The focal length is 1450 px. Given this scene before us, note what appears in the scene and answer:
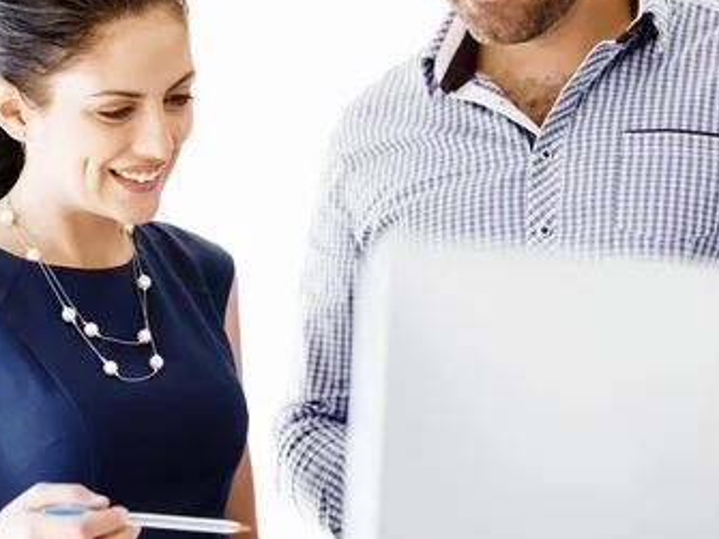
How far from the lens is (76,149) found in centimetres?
173

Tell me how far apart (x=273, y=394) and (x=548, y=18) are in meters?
2.13

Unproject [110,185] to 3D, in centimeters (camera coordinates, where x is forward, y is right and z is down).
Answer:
(175, -30, -10)

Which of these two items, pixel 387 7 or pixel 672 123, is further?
pixel 387 7

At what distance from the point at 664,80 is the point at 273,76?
2066mm

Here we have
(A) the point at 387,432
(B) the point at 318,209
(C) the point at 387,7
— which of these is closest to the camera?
(A) the point at 387,432

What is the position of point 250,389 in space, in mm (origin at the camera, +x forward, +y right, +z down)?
(3842, -290, 319)

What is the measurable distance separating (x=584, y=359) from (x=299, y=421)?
108 centimetres

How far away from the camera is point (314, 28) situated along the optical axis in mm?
3785

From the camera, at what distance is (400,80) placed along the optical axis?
2025 mm

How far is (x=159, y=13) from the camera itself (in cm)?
178

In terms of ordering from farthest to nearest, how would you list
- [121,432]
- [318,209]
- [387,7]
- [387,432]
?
[387,7]
[318,209]
[121,432]
[387,432]

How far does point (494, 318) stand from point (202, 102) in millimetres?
3103

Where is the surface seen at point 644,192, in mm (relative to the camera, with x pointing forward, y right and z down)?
(1828, 355, -96)

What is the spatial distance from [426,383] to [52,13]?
1.06m

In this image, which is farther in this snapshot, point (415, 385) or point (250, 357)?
point (250, 357)

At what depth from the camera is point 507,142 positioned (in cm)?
189

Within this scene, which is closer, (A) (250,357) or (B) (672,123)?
(B) (672,123)

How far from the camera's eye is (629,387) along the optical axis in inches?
35.3

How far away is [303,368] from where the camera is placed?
1990 millimetres

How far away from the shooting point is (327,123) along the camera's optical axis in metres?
3.78

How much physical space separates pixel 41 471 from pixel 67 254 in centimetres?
31

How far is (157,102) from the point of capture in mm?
1750
